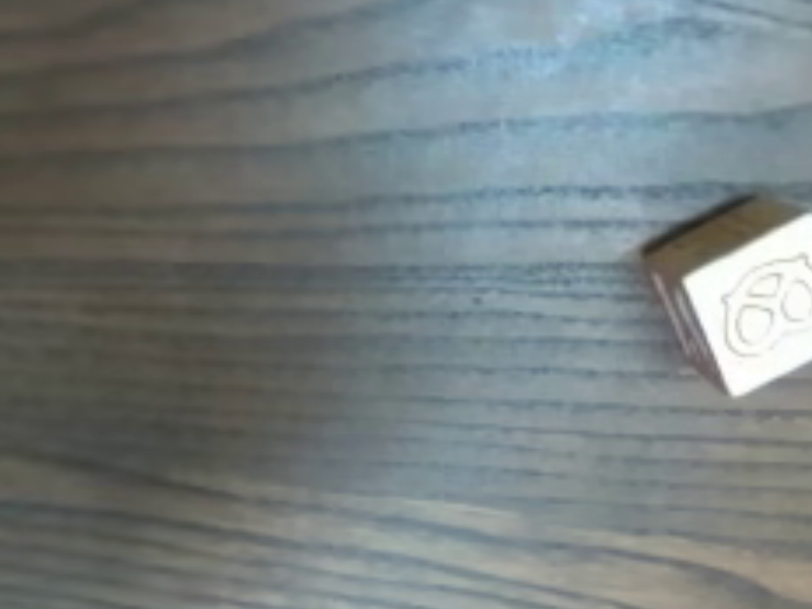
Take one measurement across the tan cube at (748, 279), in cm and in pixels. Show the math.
Physical span ≈ 3.6 cm
Edge pixels: (718, 219), (793, 369)
Span in the image = √((793 - 718)² + (369 - 219)²) = 168 px
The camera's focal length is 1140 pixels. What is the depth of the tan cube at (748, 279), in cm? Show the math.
Depth = focal length × physical span / span in the image = 1140 × 3.6 / 168 = 24.4 cm
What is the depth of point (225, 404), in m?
0.260
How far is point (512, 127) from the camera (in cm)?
24.8
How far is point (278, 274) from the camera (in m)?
0.252
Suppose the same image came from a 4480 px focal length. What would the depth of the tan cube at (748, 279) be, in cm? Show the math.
Depth = focal length × physical span / span in the image = 4480 × 3.6 / 168 = 96.0 cm
